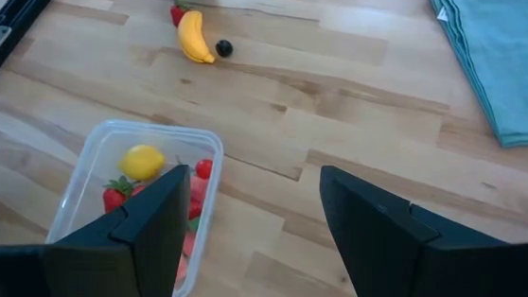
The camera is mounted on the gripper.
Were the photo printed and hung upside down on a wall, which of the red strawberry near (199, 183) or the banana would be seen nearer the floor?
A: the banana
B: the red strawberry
A
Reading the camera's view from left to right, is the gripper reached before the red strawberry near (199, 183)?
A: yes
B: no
B
